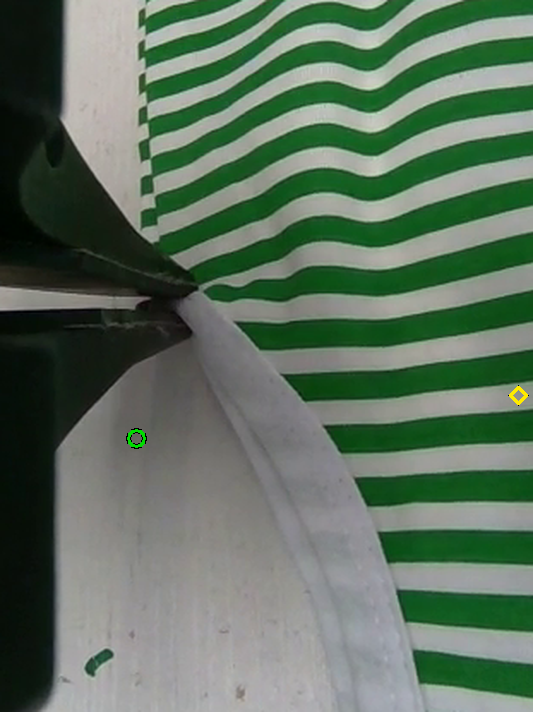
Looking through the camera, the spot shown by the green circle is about 153 mm away.
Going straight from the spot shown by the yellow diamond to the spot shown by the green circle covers 82 mm.
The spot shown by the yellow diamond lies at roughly 119 mm from the camera.
